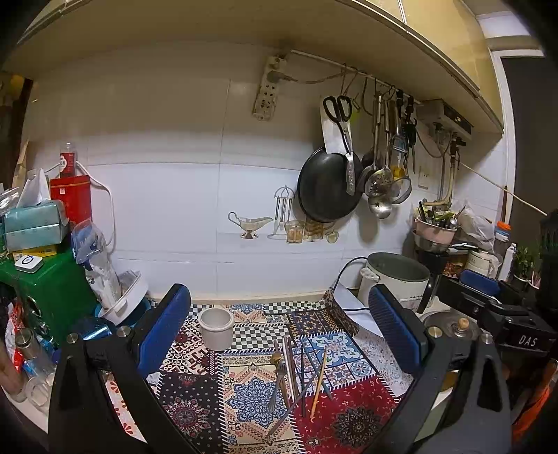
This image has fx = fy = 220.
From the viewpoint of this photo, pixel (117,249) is 20.9 inches away.
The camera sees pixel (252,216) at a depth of 24.7 inches.
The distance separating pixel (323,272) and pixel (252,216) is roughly 13.2 inches.
